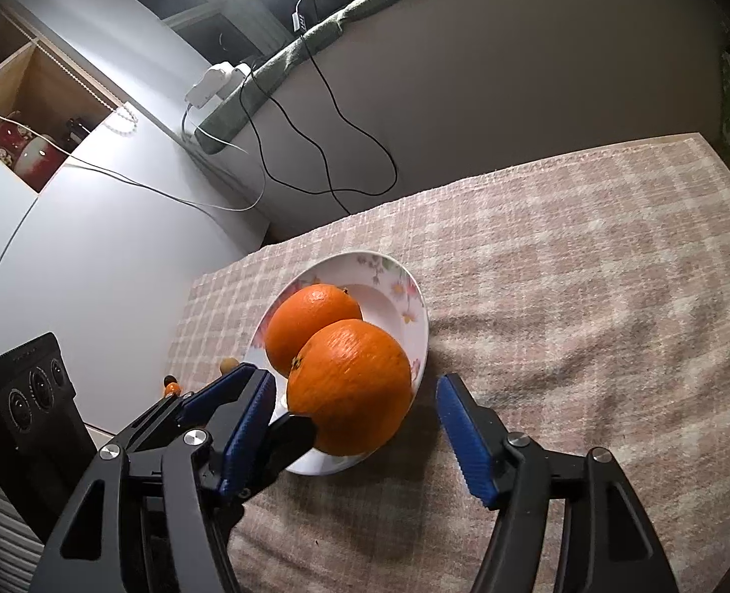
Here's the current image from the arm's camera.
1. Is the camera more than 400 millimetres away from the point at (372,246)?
No
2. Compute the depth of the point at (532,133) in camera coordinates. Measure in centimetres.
44.8 centimetres
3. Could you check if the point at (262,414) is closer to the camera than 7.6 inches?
Yes
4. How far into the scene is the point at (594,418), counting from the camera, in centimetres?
12.5 centimetres
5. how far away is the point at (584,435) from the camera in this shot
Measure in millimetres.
123 millimetres
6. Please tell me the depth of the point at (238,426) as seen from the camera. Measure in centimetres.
8.0 centimetres
